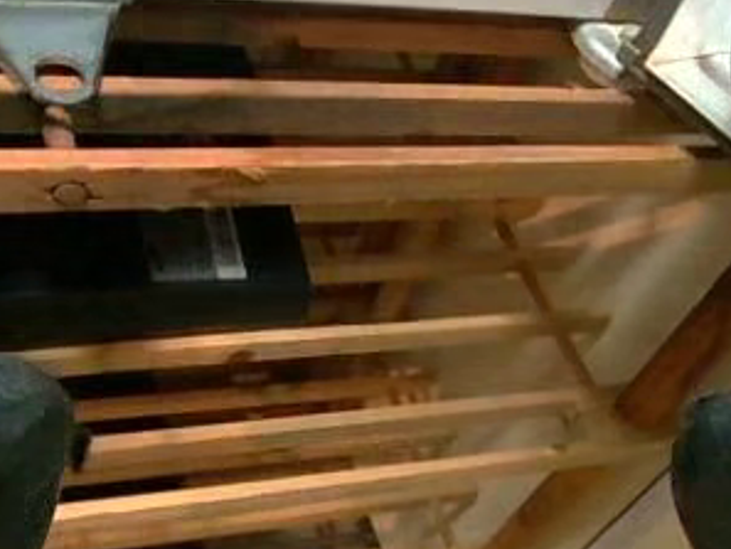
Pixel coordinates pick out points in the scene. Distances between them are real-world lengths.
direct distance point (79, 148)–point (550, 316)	29.5 centimeters
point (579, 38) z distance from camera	33.3 centimeters
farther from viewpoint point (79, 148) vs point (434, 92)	point (434, 92)
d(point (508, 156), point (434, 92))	3.2 centimeters
